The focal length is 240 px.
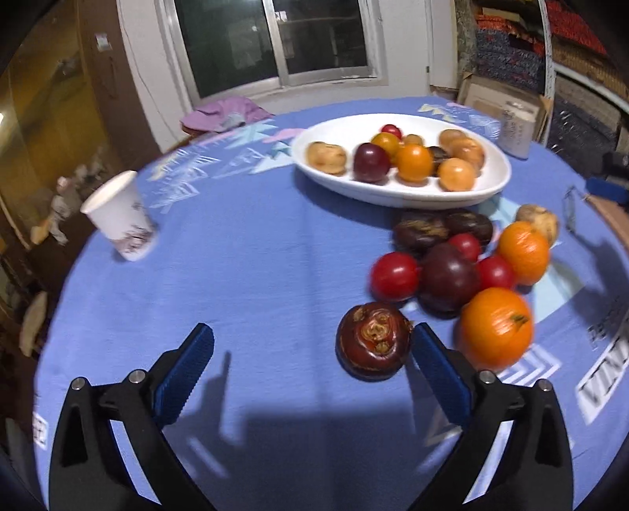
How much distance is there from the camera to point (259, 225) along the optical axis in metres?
0.219

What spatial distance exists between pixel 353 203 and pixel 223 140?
1.215 ft

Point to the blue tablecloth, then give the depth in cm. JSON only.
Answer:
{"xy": [236, 275], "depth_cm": 18.0}

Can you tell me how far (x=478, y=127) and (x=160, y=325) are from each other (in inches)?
23.36

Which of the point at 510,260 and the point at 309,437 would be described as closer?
the point at 309,437

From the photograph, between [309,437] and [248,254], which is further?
[248,254]

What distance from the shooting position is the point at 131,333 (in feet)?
0.496

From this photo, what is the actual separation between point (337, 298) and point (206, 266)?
0.378 feet

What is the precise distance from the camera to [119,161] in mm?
754

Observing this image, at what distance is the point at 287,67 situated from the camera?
1.046 meters

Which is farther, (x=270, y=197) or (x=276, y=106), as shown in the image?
(x=276, y=106)

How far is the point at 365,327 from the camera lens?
4.28 inches

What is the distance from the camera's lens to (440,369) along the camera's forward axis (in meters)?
0.075

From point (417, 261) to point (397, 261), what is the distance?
0.032 m

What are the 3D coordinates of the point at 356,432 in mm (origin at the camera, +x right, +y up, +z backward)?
(23, -86, -96)

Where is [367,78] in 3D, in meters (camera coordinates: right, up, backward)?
(0.333, 1.059, -1.098)

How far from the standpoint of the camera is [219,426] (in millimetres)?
104

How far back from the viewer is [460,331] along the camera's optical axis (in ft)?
0.354
